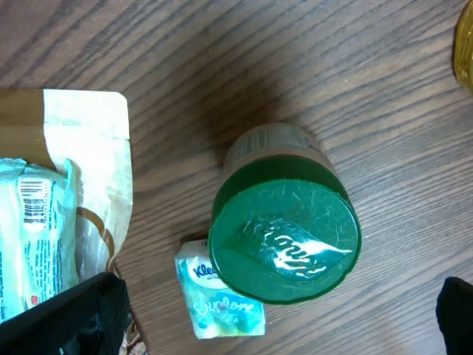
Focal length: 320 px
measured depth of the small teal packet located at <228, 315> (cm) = 23
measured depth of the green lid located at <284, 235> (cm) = 13
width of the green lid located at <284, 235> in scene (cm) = 6
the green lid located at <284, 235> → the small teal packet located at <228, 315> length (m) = 0.13
